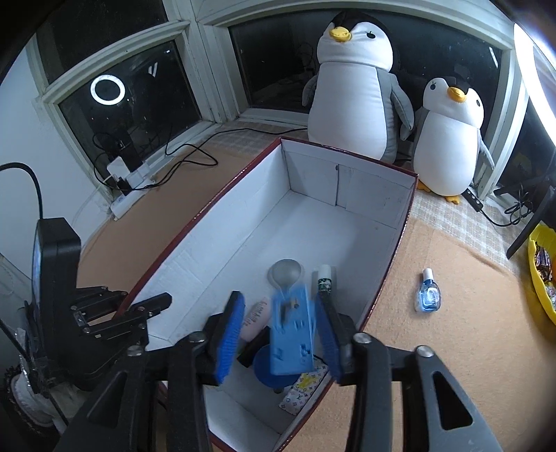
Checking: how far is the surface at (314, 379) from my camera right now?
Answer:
It's 18.5 centimeters away.
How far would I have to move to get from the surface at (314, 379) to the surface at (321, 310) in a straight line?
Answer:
approx 13.6 centimeters
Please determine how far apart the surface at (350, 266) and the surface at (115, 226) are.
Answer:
Straight line: 49.9 centimeters.
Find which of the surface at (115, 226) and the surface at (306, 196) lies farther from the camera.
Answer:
the surface at (115, 226)
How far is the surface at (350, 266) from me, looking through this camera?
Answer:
Roughly 26.3 centimeters from the viewpoint.
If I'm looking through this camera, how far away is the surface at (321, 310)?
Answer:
Approximately 10.1 centimeters.
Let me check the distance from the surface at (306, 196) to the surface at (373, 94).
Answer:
Around 20.6 centimeters.
